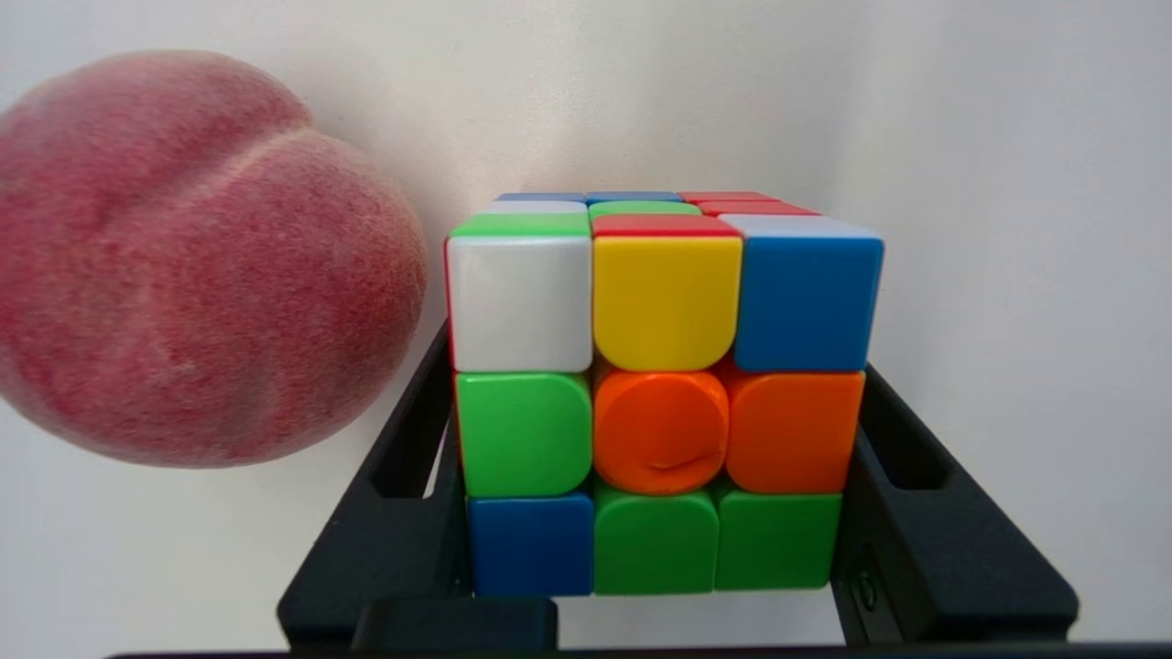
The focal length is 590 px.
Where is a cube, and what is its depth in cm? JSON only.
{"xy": [659, 393], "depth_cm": 8.4}
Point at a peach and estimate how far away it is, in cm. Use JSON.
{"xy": [192, 265], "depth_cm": 8.1}
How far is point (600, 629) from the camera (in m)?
0.178
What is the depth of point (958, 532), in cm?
7.5
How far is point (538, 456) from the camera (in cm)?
8.7
